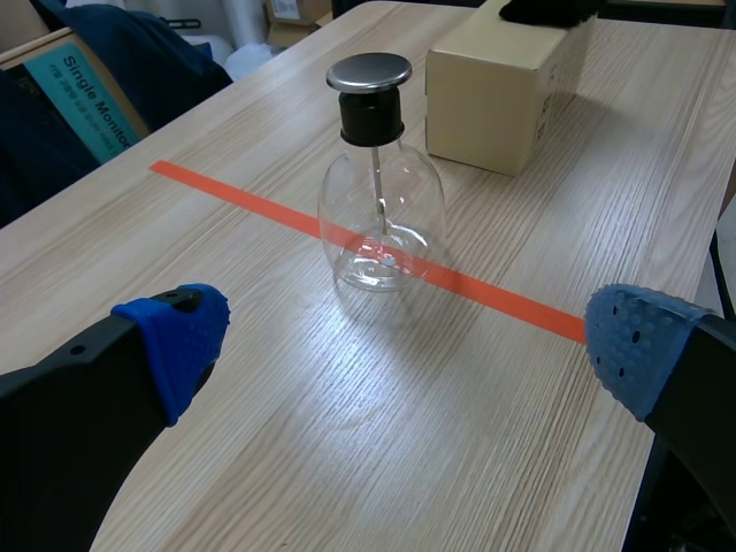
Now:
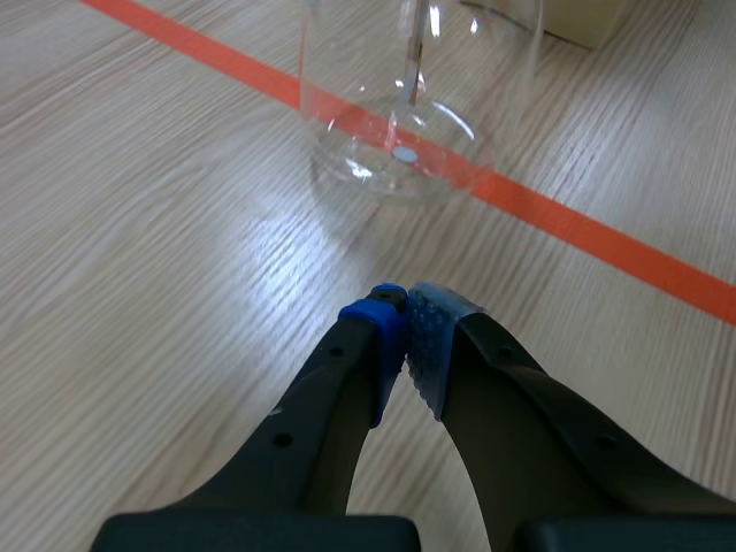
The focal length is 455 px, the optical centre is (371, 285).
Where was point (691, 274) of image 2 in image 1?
[561, 316]
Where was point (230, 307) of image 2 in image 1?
[290, 357]
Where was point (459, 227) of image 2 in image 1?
[418, 301]
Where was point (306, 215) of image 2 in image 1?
[330, 303]
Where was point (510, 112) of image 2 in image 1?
[454, 226]
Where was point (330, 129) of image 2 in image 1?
[343, 251]
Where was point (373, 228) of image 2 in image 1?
[368, 307]
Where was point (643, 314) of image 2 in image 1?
[527, 342]
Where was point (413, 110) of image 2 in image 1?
[392, 234]
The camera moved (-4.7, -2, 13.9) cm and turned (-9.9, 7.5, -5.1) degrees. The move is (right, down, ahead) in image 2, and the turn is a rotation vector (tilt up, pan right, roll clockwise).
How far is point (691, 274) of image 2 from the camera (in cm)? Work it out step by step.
Match in image 1: (561, 316)
Lens distortion: small
Without the rotation = (561, 316) rotated by (9.9, -7.5, 5.1) degrees = (494, 251)
Parallax in x = 494 - 691 = -197 px
Pixels from centre = 494 - 371 = 123 px
Depth = (focal length * move right - pixels from centre * move ahead) / parallax = (455 * (-4.7) - 123 * 13.9) / (-197) = (-2138.5 - 1709.7) / (-197) = -3848.2 / (-197) = 19.5 cm
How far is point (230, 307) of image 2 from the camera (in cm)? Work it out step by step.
Match in image 1: (290, 357)
Lens distortion: small
Without the rotation = (290, 357) rotated by (9.9, -7.5, 5.1) degrees = (225, 269)
Parallax in y = 269 - 307 = -38 px
Pixels from centre = 269 - 285 = -16 px
Depth = (focal length * move down - pixels from centre * move ahead) / parallax = (455 * (-2) - (-16) * 13.9) / (-38) = (-910 - (-222.4)) / (-38) = -687.6 / (-38) = 18.1 cm
